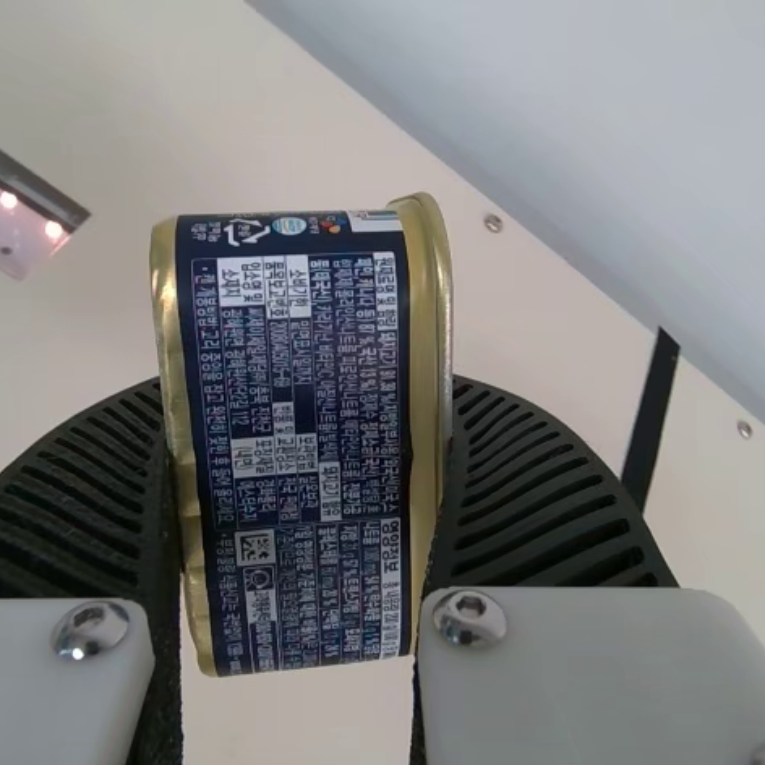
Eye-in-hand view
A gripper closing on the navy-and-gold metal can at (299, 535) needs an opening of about 4.5 centimetres.
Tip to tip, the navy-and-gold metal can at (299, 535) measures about 7.8 centimetres.
